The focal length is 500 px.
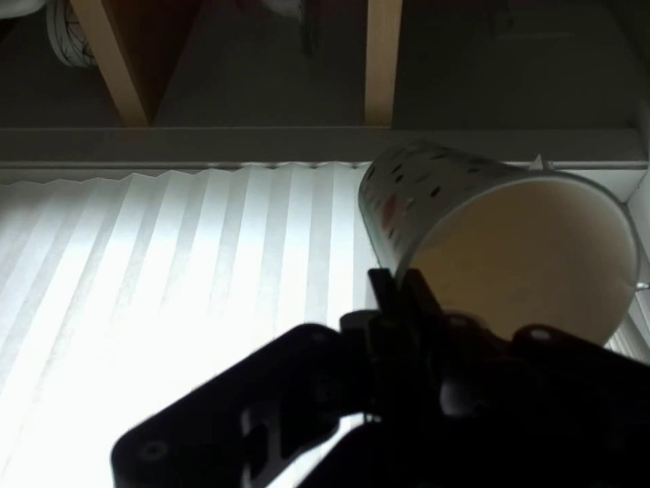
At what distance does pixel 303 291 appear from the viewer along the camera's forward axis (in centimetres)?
55.2

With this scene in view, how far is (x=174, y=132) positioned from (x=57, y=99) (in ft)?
0.709

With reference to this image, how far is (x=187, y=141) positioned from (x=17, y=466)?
1.416 feet

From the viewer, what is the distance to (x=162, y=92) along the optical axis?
737mm

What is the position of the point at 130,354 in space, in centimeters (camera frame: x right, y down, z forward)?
(-20.8, 11.8, 52.1)

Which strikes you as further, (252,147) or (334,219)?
(252,147)

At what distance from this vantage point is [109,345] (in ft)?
1.730

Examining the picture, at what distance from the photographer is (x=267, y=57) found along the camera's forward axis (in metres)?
0.789

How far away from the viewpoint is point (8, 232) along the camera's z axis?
0.628 metres

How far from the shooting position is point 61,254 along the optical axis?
1.976 feet

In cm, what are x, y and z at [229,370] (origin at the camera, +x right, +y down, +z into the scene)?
(-2.0, 2.6, 10.3)

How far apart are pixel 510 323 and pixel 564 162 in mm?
525

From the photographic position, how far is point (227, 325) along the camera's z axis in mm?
533

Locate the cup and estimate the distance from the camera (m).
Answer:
[525, 251], 0.210 m

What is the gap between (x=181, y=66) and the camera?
0.786 metres

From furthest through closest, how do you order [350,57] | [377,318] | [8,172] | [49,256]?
[350,57] → [8,172] → [49,256] → [377,318]

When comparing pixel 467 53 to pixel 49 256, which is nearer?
pixel 49 256

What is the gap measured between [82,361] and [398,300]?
1.578 feet
